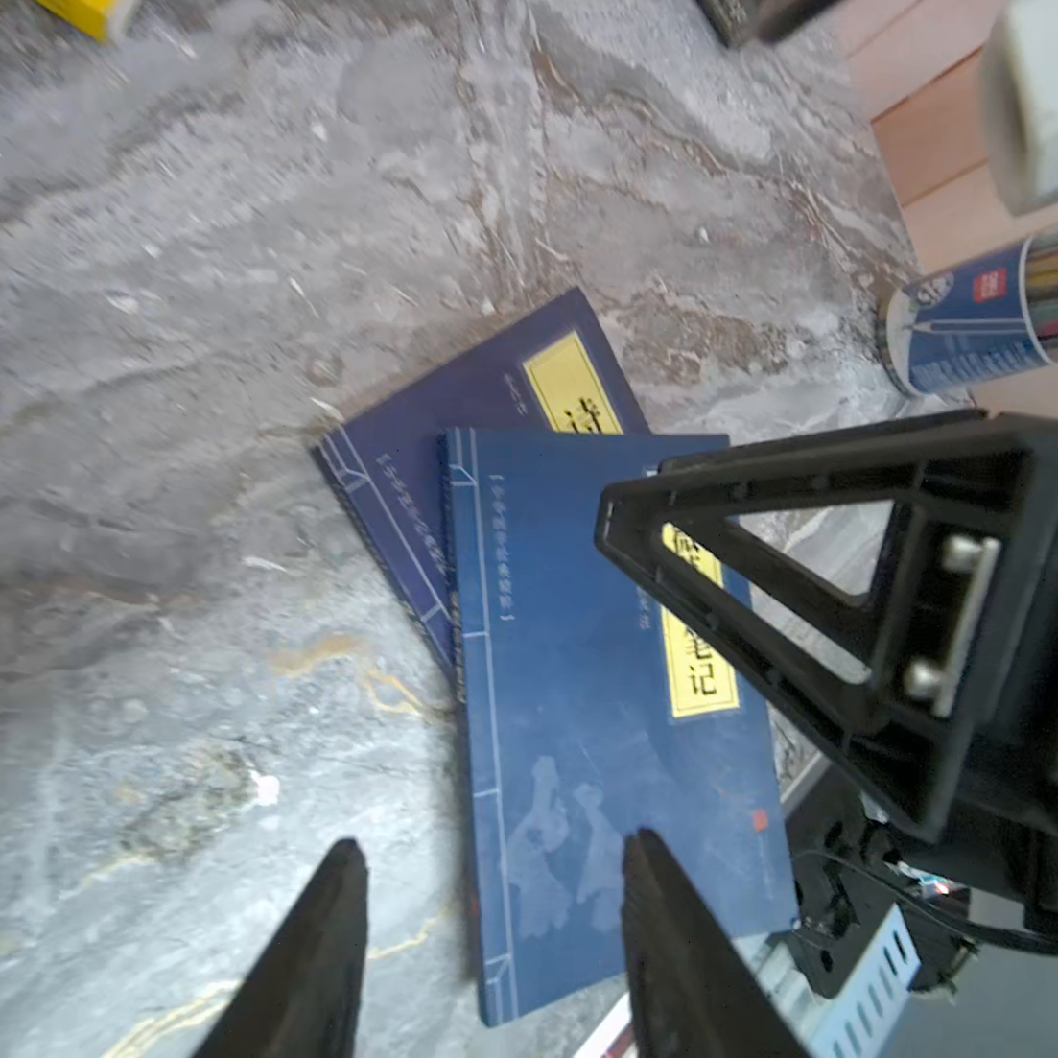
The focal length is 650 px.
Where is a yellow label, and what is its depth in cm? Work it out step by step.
Location: (559, 372)
Edges: (549, 347), (588, 432)
Apparent span = sqrt((588 - 549)**2 + (432 - 347)**2) = 94 px
Actual span ~ 3.5 cm
Depth = focal length * actual span / apparent span = 650 * 3.5 / 94 = 24.2 cm
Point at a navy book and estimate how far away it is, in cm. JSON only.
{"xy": [618, 728], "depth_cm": 23.8}
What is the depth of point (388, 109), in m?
0.249
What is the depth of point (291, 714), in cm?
20.5
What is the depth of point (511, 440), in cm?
23.3
